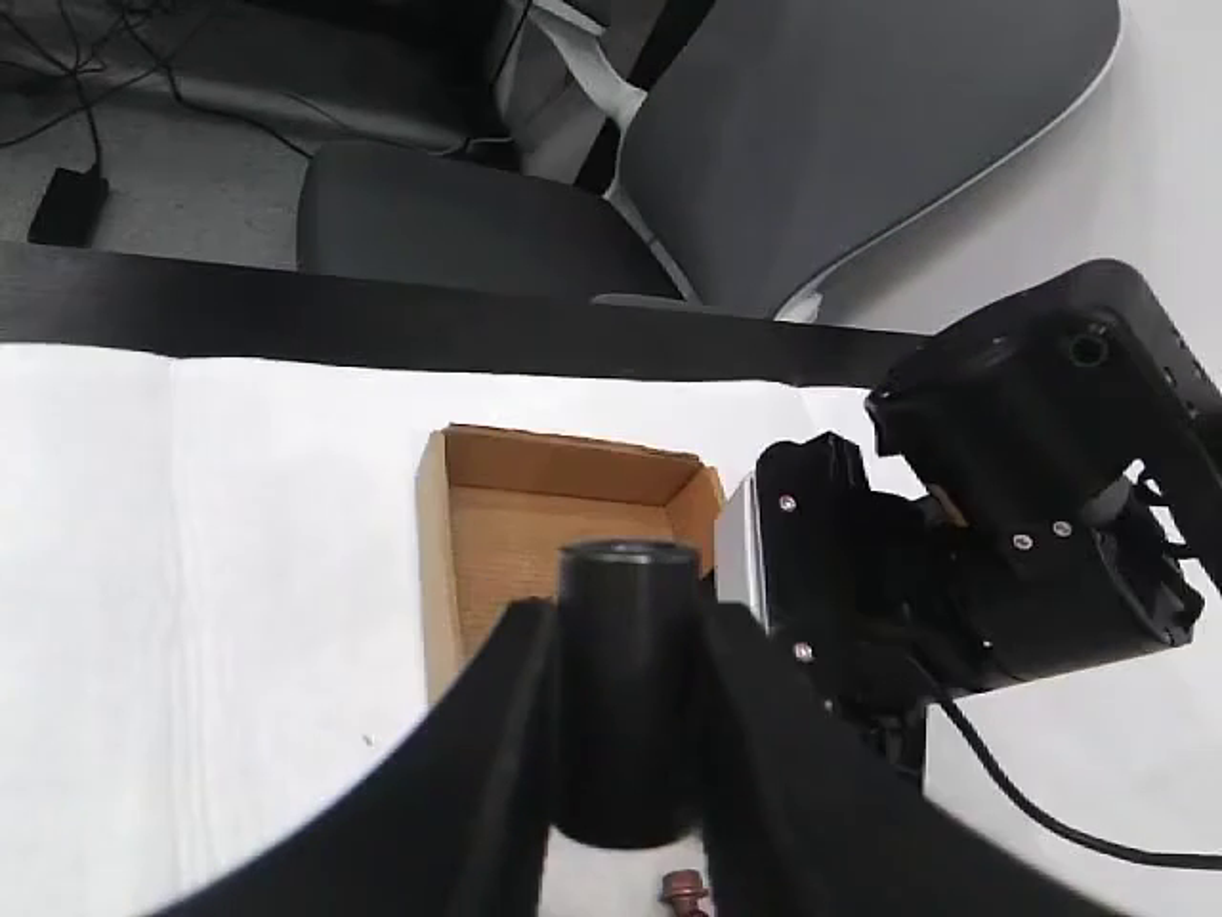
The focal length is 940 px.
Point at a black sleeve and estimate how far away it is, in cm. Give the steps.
Position in the image: (629, 633)
Opposite edges: (631, 539), (631, 849)
Apparent span = 849 - 539 = 310 px
Actual span ≈ 3.5 cm
Depth = focal length × actual span / apparent span = 940 × 3.5 / 310 = 10.6 cm
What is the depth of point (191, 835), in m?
0.332
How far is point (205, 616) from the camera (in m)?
0.384
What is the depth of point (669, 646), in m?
0.111
